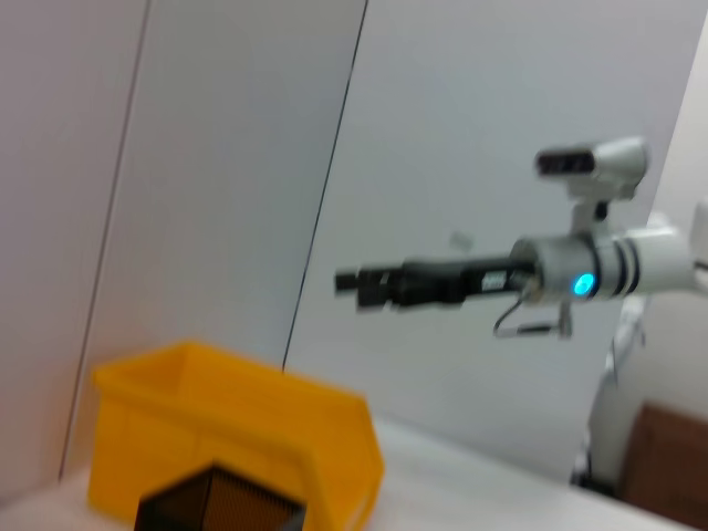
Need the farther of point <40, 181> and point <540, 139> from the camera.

point <540, 139>

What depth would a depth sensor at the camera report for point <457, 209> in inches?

34.0 inches

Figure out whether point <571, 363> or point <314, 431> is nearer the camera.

point <314, 431>

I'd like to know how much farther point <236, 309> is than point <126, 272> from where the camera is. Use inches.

7.7 inches

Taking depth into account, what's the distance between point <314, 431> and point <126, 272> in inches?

8.5 inches

